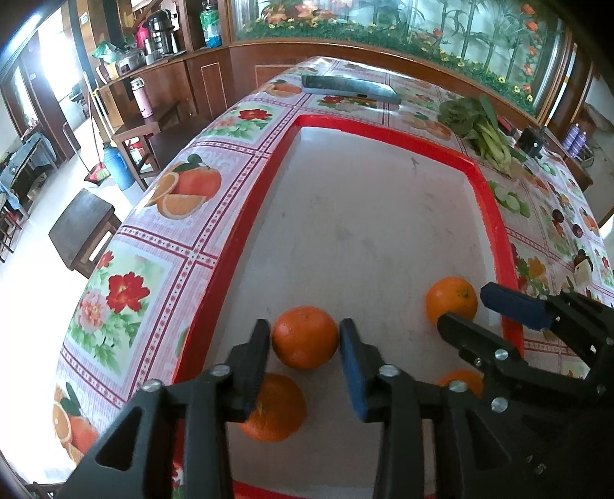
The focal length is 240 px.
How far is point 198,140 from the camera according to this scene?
0.729 feet

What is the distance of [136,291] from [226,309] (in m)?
0.075

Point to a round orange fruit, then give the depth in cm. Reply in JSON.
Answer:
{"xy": [304, 337], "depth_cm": 10.5}

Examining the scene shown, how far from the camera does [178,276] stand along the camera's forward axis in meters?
0.149

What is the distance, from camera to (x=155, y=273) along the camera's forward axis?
0.147 meters

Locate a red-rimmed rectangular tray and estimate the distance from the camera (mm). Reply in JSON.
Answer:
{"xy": [245, 215], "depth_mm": 147}

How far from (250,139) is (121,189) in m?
1.637

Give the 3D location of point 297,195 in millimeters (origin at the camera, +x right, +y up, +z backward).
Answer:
(-5, 56, -187)

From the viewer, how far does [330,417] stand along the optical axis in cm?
11.2

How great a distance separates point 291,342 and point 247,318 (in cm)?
4.6

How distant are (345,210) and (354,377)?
0.134 m

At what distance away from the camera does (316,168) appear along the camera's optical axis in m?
0.204

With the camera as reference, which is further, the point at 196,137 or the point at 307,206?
the point at 196,137

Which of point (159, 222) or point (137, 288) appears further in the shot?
point (159, 222)

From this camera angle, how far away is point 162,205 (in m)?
0.173

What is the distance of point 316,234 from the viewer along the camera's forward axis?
170mm

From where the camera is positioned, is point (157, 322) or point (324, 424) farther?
point (157, 322)

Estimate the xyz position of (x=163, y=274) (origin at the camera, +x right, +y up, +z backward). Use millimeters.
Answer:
(-101, -7, -148)

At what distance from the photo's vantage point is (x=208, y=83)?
0.932 meters
